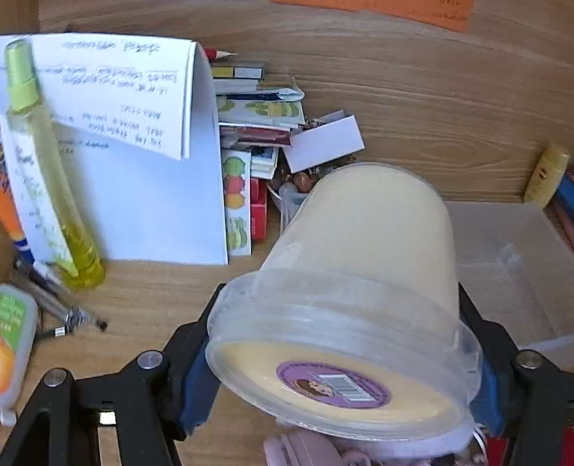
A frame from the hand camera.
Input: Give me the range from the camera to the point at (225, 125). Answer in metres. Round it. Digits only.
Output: 0.25
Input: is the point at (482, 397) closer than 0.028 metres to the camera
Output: No.
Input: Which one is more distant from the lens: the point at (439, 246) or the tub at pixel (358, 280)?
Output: point at (439, 246)
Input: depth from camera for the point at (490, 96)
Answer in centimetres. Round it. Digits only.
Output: 34
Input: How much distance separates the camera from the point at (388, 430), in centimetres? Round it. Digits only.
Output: 8
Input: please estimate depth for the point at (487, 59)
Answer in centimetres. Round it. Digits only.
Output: 31
